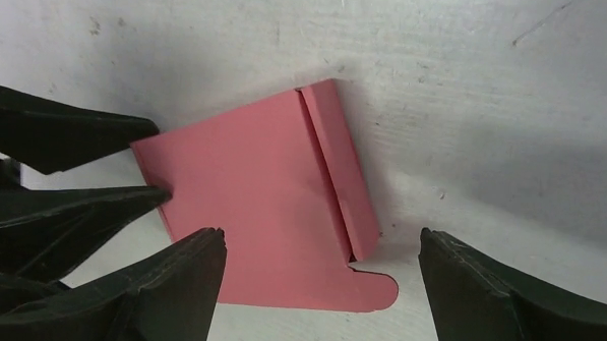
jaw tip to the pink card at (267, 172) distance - 4.6 cm
